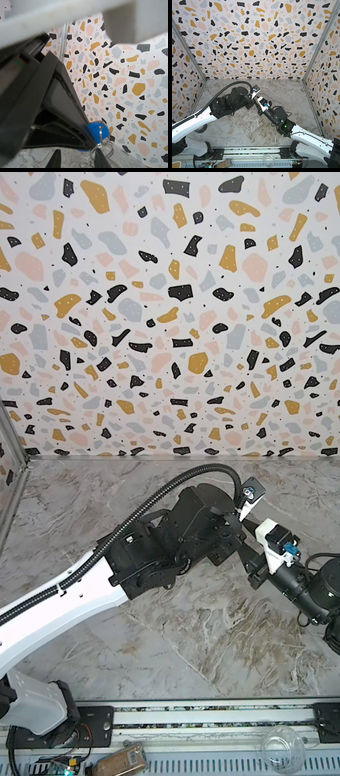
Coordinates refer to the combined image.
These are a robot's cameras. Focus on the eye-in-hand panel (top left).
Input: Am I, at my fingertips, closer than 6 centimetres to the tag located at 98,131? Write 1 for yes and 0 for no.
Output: 1
